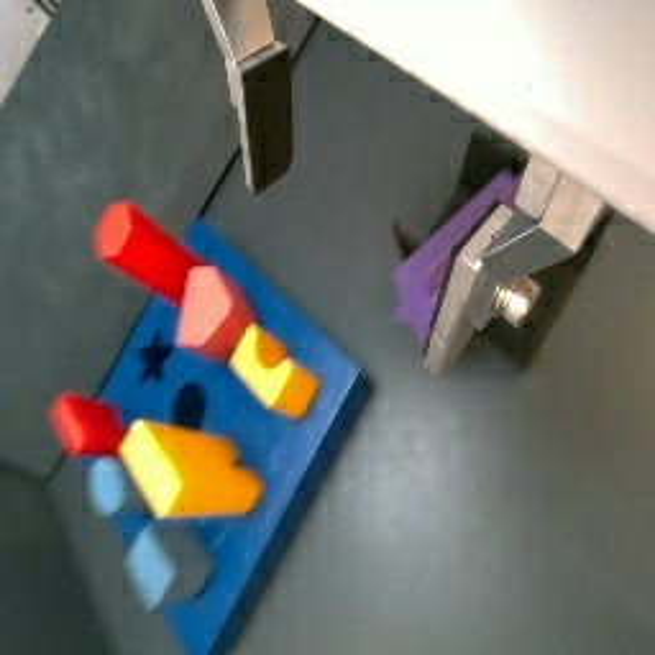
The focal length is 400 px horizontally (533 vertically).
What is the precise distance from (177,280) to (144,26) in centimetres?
23.5

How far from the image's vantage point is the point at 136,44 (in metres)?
0.44

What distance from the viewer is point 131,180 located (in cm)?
46.3

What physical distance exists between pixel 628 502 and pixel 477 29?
317mm

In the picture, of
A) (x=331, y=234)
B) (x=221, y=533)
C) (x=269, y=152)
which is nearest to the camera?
(x=269, y=152)

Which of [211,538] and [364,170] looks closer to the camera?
[211,538]

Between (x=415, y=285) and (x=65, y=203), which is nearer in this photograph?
(x=415, y=285)

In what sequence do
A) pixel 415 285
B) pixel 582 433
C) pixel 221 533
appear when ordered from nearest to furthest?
pixel 415 285 → pixel 582 433 → pixel 221 533

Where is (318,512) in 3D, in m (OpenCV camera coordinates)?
(-0.001, 0.125, 0.366)

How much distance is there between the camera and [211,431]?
14.50 inches

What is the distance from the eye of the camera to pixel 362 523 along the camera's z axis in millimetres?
349

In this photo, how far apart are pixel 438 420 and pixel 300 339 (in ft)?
0.43

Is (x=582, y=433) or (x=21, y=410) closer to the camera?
(x=582, y=433)

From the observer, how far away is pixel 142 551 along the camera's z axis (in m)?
0.31

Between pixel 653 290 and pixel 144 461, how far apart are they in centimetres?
38.4

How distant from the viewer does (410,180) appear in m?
0.40

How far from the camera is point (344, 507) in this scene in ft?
1.17

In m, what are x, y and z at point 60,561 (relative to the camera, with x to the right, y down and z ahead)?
(-0.290, 0.194, 0.443)

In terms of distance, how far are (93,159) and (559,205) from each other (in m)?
0.49

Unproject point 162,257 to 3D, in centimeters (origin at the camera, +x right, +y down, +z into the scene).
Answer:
(-13.7, -4.8, 34.9)

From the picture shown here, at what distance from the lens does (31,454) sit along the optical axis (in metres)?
0.48

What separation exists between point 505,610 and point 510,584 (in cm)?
1.4

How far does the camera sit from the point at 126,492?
1.090ft
